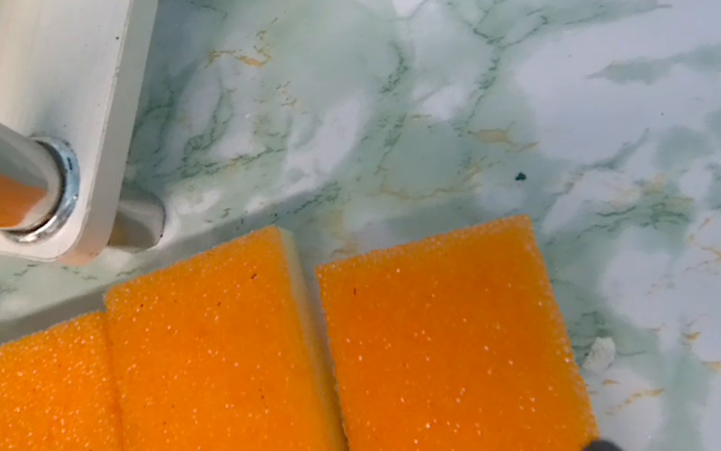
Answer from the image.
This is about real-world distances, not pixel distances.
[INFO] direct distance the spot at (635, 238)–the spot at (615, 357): 1.4 inches
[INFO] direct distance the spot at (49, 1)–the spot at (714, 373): 9.0 inches
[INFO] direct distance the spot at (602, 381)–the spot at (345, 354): 3.0 inches
